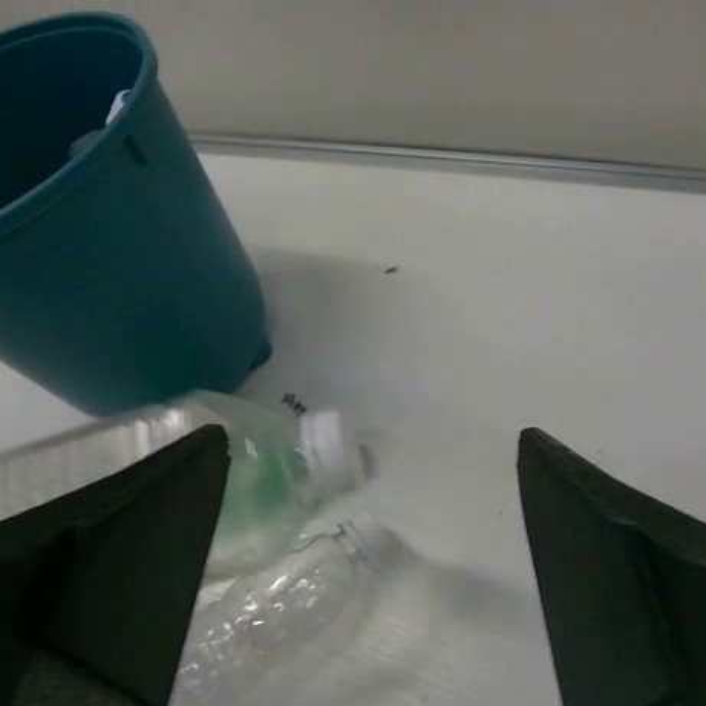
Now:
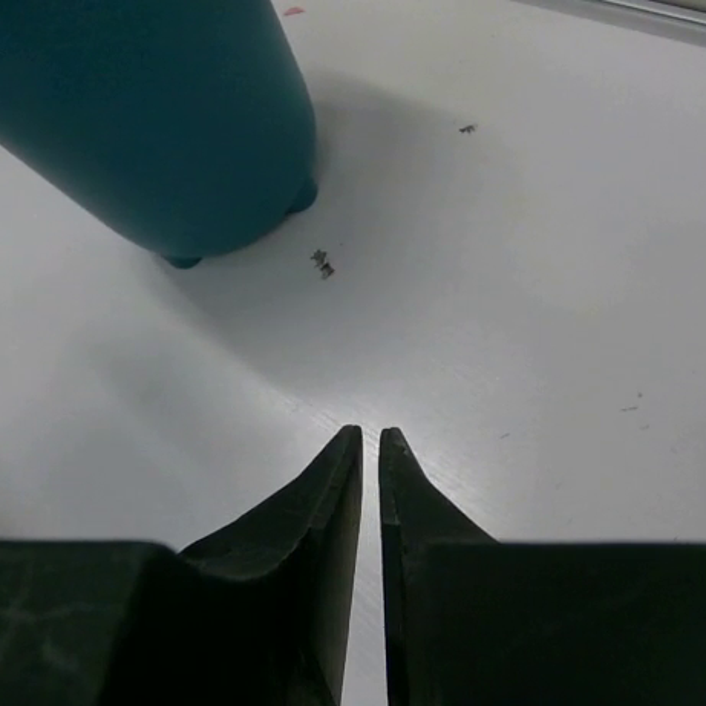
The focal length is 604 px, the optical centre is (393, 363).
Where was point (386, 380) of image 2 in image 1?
[383, 494]
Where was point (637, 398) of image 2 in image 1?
[601, 453]
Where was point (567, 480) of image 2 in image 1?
hidden
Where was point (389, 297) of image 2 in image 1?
[364, 422]
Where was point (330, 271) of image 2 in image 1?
[302, 410]
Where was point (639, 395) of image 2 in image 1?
[602, 450]
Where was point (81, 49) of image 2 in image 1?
[87, 256]
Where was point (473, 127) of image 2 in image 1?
[396, 268]
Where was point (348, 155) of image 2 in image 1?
[291, 310]
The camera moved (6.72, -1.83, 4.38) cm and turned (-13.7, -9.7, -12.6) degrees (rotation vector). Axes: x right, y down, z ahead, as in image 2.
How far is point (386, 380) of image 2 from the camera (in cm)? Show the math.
Same point in image 1: (383, 494)
Lens distortion: small
With the camera's turn undone = (383, 494) rotated by (13.7, 9.7, 12.6) degrees = (472, 355)
Disparity in x = 472 - 386 = 86 px
Pixels from centre = 472 - 393 = 79 px
Depth = (focal length * move right - pixels from centre * move ahead) / disparity = (604 * 6.72 - 79 * 4.38) / 86 = (4058.88 - 346.02) / 86 = 3712.86 / 86 = 43.2 cm
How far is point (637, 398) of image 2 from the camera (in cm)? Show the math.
Same point in image 1: (601, 453)
Lens distortion: small
With the camera's turn undone = (601, 453) rotated by (13.7, 9.7, 12.6) degrees = (708, 367)
Disparity in x = 708 - 637 = 71 px
Pixels from centre = 708 - 393 = 315 px
Depth = (focal length * move right - pixels from centre * move ahead) / disparity = (604 * 6.72 - 315 * 4.38) / 71 = (4058.88 - 1379.7) / 71 = 2679.18 / 71 = 37.7 cm
